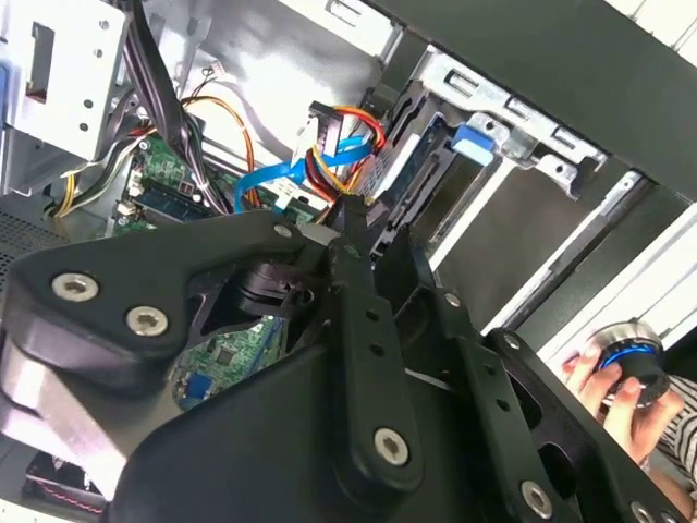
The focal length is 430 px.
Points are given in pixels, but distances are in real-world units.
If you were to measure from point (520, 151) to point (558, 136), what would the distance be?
23mm

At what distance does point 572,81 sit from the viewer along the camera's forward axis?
0.476 feet

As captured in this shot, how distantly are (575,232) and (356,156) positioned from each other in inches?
4.49

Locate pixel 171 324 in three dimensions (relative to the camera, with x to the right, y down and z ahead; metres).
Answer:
(-0.028, 0.010, 0.068)

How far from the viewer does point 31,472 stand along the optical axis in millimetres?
310

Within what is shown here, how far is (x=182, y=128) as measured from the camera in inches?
9.49

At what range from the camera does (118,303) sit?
6.7cm

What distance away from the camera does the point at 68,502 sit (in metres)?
0.31

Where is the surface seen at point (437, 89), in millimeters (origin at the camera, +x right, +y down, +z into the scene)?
(32, -60, 152)

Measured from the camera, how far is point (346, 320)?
85mm

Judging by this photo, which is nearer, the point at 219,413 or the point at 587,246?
the point at 219,413

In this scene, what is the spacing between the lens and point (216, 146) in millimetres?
330

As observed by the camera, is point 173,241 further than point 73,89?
No

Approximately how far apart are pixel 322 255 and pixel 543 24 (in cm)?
10.4

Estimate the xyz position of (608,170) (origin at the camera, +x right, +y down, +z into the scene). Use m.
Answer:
(0.102, -0.035, 0.166)

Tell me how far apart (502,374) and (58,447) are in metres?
0.08

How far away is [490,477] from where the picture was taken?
0.225ft

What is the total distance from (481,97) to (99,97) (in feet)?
0.47

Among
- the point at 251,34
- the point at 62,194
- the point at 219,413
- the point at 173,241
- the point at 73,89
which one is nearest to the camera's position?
the point at 219,413

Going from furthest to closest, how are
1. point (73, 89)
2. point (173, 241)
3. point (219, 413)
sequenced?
point (73, 89) > point (173, 241) > point (219, 413)

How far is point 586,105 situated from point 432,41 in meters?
0.06

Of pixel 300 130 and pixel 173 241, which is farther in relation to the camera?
pixel 300 130

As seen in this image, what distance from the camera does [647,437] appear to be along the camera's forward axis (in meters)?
0.42
